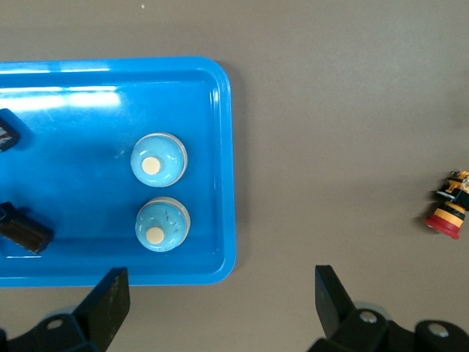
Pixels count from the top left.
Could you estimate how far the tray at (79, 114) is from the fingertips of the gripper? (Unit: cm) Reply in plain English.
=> Straight-line range from the fingertips to the tray at (79, 114): 30.1 cm.
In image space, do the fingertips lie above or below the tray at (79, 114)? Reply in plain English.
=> In the picture, the fingertips are below the tray at (79, 114).
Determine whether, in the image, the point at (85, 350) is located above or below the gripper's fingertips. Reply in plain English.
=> The point at (85, 350) appears below the gripper's fingertips in the image.
